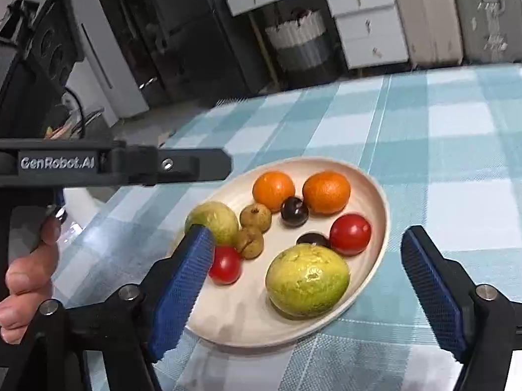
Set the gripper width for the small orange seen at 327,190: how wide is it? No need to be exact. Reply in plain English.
The real width of the small orange seen at 327,190 is roughly 4 cm.
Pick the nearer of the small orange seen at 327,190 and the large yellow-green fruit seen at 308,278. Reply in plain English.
Weighing the small orange seen at 327,190 against the large yellow-green fruit seen at 308,278 for camera distance, the nearer is the large yellow-green fruit.
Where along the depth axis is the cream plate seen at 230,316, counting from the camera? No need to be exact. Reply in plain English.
The distance between the lens and the cream plate seen at 230,316 is 21 cm.
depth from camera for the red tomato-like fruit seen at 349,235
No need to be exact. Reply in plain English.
Relative to the camera, the red tomato-like fruit seen at 349,235 sits at a depth of 21 cm.
